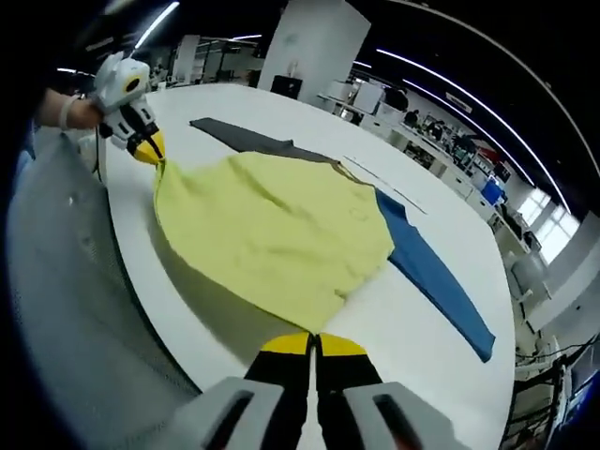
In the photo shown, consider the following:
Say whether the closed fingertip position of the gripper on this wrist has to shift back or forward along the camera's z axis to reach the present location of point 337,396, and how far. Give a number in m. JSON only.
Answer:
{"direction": "back", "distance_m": 0.075}

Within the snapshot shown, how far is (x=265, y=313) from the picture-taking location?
18.0 cm

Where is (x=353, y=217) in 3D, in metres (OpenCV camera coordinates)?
(0.074, -0.041, 0.333)

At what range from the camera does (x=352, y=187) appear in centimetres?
39.6

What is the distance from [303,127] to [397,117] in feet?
6.528

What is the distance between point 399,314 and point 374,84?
2629mm

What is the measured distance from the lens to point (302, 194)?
0.324m

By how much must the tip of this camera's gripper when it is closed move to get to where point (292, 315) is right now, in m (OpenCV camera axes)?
(-0.028, 0.013, 0.044)

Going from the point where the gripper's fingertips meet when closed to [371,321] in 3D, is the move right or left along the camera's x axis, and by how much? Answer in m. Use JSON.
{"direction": "right", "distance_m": 0.060}

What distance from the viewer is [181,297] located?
0.159m

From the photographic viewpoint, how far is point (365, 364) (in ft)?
0.235

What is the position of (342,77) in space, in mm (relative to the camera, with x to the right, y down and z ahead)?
(523, -2690, 2399)

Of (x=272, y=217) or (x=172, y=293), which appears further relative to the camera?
(x=272, y=217)

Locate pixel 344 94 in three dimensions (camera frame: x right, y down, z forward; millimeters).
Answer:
(441, -1919, 2042)

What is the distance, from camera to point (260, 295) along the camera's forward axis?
0.580ft

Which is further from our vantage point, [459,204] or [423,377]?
[459,204]

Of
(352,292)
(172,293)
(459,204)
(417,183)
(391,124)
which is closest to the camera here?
(172,293)

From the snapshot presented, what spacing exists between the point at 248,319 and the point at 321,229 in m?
0.159

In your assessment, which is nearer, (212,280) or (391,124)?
(212,280)

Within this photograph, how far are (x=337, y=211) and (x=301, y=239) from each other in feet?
0.345

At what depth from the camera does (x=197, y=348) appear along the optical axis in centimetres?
13.5

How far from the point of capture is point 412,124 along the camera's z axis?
431.0 cm

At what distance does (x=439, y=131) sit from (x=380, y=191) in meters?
5.939

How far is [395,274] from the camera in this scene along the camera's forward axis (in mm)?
277

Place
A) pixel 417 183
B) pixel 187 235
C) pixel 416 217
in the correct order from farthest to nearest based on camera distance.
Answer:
pixel 417 183 > pixel 416 217 > pixel 187 235

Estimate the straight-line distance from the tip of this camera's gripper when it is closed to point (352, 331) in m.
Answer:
0.087

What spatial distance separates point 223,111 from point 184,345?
770 millimetres
